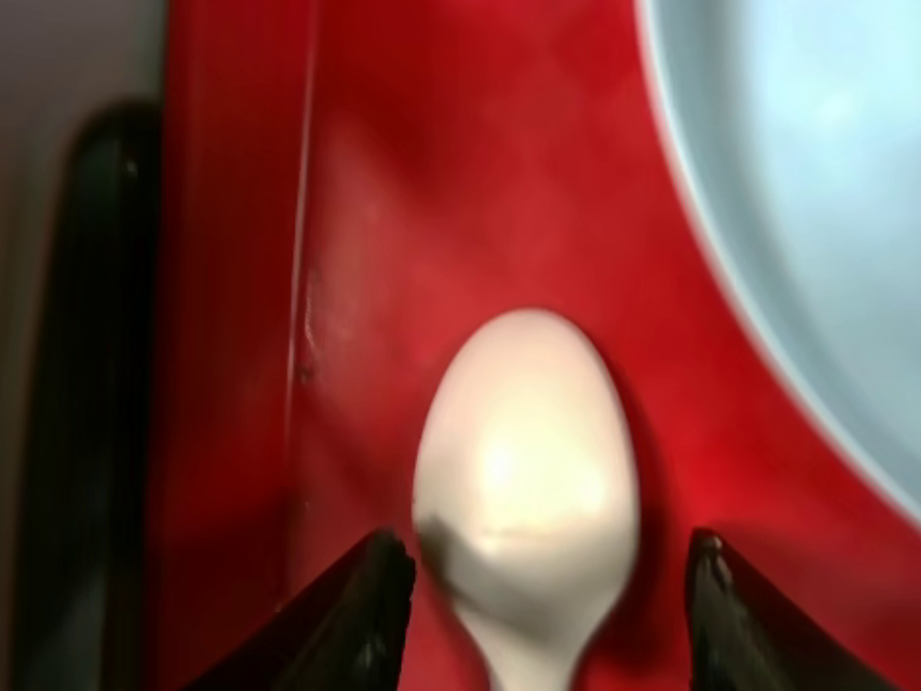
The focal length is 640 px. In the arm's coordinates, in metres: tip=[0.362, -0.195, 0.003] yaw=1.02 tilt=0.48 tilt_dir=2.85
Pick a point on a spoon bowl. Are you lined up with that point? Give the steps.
Spoon bowl: at (522, 455)
Where the gripper would land: (540, 563)
Error right in the image ≈ -0.003 m
Error up in the image ≈ 0.016 m
Image right, in the arm's axes = (cos(yaw), sin(yaw)) = (cos(1.02), sin(1.02)) = (0.523, 0.852)
Image up, in the arm's axes = (-sin(yaw), cos(yaw)) = (-0.852, 0.523)
Move = error right × image right + error up × image up = -0.003 × (0.523, 0.852) + 0.016 × (-0.852, 0.523) = (-0.015, 0.006) m
Goal = tip + move = (0.362, -0.195) + (-0.015, 0.006) = (0.347, -0.189) m
Distance to move = √((-0.015)² + 0.006²) = 0.016 m
Lined up (within 0.02 m)? 0.016 < 0.02, so yes
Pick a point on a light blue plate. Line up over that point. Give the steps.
Light blue plate: at (904, 278)
Where the gripper would land: (540, 563)
Error right in the image ≈ 0.051 m
Error up in the image ≈ 0.042 m
Image right, in the arm's axes = (cos(yaw), sin(yaw)) = (cos(1.02), sin(1.02)) = (0.523, 0.852)
Image up, in the arm's axes = (-sin(yaw), cos(yaw)) = (-0.852, 0.523)
Move = error right × image right + error up × image up = 0.051 × (0.523, 0.852) + 0.042 × (-0.852, 0.523) = (-0.009, 0.065) m
Goal = tip + move = (0.362, -0.195) + (-0.009, 0.065) = (0.353, -0.130) m
Distance to move = √((-0.009)² + 0.065²) = 0.066 m
Lined up to begin with (within 0.02 m)? 0.066 ≥ 0.02, so no
